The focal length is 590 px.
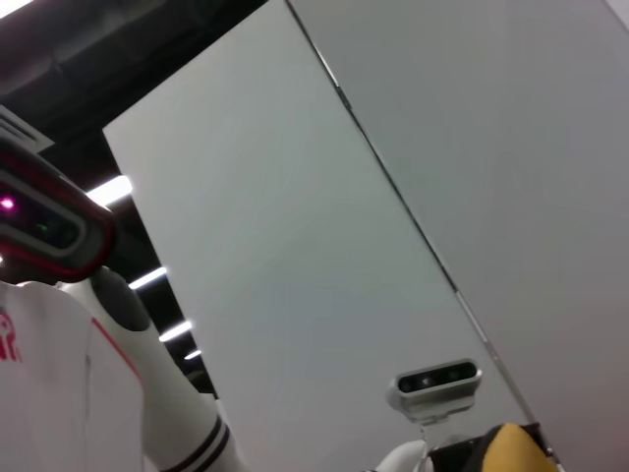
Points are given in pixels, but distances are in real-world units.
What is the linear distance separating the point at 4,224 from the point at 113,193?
3.628 m

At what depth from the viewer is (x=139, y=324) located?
502 mm

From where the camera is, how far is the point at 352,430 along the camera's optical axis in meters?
0.827

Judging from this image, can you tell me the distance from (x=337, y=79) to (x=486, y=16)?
0.790 ft

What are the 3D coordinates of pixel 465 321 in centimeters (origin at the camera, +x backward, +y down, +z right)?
(-81.5, 11.4, 19.7)

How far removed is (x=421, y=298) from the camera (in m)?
0.835

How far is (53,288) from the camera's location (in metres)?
0.369

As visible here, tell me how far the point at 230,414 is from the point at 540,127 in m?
0.614

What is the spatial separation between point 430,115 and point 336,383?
1.359ft

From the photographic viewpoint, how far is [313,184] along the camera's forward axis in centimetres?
90.8

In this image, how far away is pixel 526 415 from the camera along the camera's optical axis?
0.776 meters

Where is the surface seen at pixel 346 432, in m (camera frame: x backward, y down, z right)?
(-0.829, 0.269, 0.035)

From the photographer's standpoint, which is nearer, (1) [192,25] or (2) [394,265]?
(2) [394,265]

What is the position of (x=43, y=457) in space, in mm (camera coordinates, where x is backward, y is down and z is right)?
(-291, 107, -134)

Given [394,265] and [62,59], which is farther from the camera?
[62,59]

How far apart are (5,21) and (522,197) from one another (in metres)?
2.859

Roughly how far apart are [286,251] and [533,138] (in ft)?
1.289

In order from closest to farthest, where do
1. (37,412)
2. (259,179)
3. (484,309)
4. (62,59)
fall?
1. (37,412)
2. (484,309)
3. (259,179)
4. (62,59)

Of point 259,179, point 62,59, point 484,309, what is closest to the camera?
point 484,309

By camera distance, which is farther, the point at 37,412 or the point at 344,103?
the point at 344,103

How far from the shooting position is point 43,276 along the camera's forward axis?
13.28 inches

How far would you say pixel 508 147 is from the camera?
85.5cm

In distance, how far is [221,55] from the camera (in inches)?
38.63
